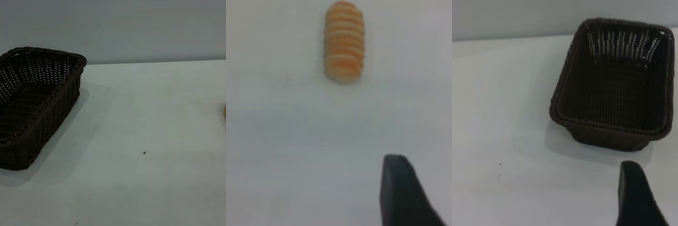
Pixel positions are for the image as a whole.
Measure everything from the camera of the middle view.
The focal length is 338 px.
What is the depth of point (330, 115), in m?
0.501
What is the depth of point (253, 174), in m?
0.461
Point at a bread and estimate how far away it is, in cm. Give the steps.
Pixel: (343, 41)
Edge pixels: (324, 42), (364, 42)
Size in the image = 364 - 324 = 40 px
Actual size ≈ 6.3 cm
Depth = focal length * actual size / size in the image = 338 * 6.3 / 40 = 53.2 cm
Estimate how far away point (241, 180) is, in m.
0.458
